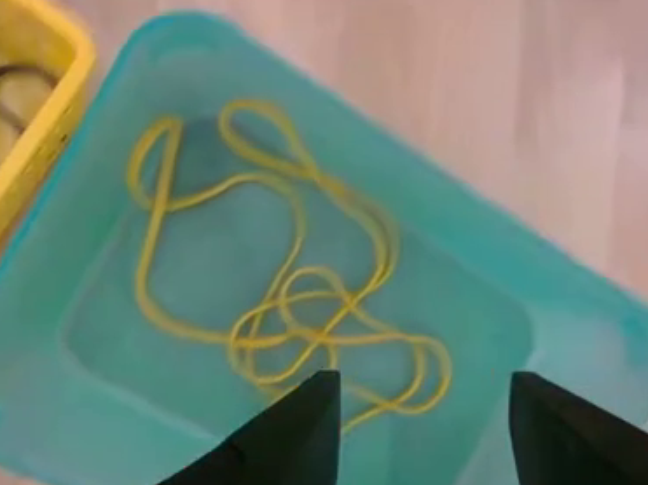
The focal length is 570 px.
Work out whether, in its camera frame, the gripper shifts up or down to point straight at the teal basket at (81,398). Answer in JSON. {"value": "down"}
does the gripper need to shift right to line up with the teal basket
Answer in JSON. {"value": false}
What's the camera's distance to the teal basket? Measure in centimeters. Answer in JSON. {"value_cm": 20.6}
